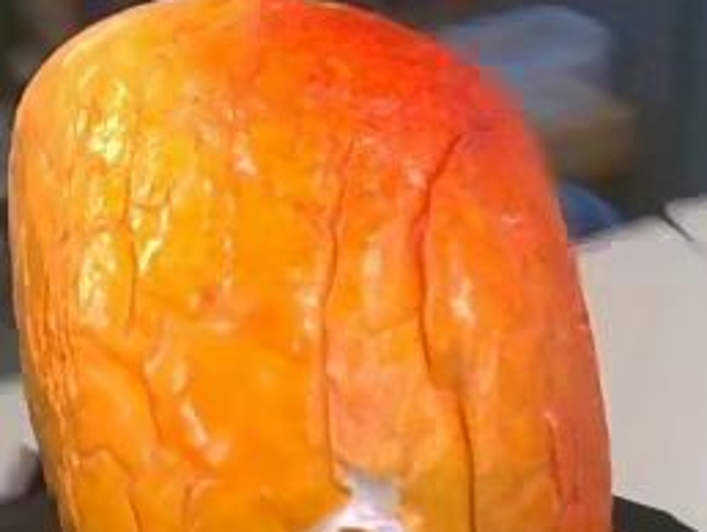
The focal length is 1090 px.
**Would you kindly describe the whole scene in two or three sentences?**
A wrinkled, shiny, mango-like object fills most of the view, shading from yellow-orange on the left to red at the upper right. Behind it on the right are a pale surface and some blurry items against a dark grey background. A small whitish, shiny patch shows at the bottom, in front of the object.

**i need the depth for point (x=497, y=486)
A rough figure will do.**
7 centimeters

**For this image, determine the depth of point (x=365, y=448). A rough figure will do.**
7 centimeters

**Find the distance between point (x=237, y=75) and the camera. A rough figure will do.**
8 centimeters

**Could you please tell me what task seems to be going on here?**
Possibly handling a mango-like object

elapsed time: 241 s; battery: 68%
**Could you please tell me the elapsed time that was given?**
241 s

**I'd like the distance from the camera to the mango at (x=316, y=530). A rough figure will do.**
6 centimeters

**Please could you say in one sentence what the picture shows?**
The picture shows a close-up of a wrinkled, mango-like object in orange, yellow and red, with a blurry background behind it.

